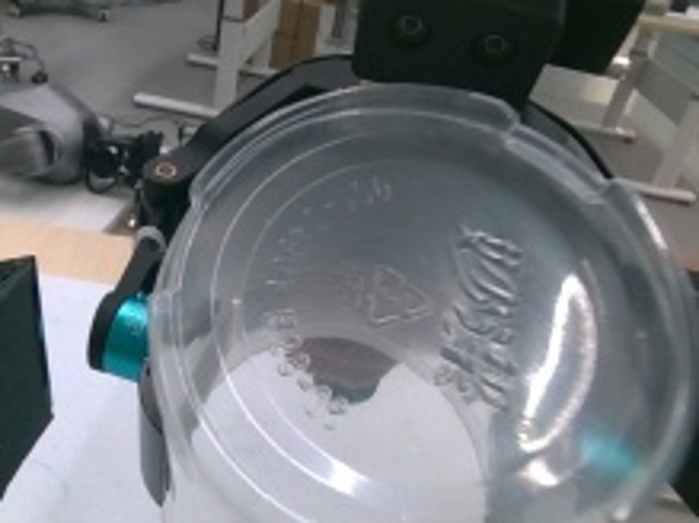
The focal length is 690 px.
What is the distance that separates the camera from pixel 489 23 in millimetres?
152

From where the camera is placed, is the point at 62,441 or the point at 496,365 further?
the point at 62,441

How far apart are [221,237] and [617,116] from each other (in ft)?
12.540

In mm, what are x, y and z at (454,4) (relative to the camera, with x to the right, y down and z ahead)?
(21, -54, 150)

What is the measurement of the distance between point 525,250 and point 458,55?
0.077m

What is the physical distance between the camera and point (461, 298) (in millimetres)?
95

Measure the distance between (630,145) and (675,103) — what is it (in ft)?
1.181

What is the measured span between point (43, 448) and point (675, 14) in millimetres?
2782

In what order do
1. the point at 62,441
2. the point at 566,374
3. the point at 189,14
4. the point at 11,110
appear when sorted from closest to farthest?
the point at 566,374, the point at 62,441, the point at 11,110, the point at 189,14

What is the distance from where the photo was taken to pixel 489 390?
0.091m

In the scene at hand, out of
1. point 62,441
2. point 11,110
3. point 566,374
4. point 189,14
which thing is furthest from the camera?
point 189,14

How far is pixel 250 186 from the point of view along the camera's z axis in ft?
0.313

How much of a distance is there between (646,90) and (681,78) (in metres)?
0.313

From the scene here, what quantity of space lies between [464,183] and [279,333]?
33 mm

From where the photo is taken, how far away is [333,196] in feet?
0.319

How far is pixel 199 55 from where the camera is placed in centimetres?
389.6

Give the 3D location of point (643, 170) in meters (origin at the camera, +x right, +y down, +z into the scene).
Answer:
(1.225, -0.381, 3.104)

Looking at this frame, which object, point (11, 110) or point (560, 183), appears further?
point (11, 110)

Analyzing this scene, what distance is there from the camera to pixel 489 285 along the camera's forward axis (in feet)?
0.312

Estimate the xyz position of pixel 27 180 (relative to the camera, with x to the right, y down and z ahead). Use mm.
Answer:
(-944, -240, 1931)

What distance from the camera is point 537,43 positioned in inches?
6.04

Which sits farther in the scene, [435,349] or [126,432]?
[126,432]

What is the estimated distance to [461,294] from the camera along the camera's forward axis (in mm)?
95
